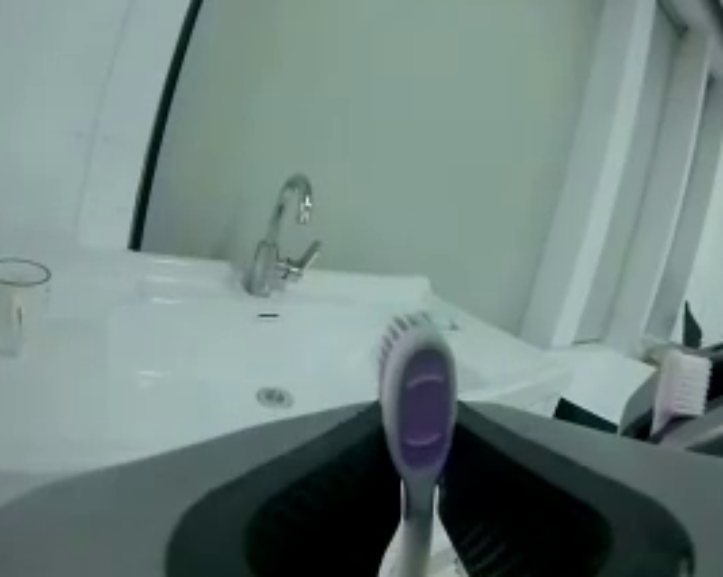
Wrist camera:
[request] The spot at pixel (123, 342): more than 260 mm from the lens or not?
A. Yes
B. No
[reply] A.
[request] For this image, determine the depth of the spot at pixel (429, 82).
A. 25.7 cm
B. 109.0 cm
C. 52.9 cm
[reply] B.
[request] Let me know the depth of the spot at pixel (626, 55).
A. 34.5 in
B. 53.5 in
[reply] B.
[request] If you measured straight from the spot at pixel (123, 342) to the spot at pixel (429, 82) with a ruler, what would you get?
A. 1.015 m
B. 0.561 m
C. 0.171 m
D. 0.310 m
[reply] A.
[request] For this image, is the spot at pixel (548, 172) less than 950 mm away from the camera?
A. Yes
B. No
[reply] B.
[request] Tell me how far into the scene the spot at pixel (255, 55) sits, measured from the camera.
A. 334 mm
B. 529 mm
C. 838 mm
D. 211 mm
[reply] C.
